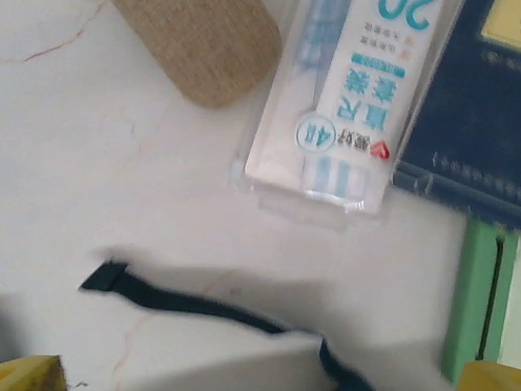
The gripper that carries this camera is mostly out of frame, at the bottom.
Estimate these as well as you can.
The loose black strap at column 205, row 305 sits 0.137 metres from the gripper's fingertips.
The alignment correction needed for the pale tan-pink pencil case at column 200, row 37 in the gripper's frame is 0.033 metres left and 0.067 metres up.
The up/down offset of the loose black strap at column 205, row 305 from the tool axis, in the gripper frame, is 0.066 metres down.
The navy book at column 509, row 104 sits 0.190 metres from the gripper's fingertips.
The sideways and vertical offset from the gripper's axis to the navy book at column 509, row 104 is 0.123 metres right and 0.038 metres up.
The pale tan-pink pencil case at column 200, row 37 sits 0.188 metres from the gripper's fingertips.
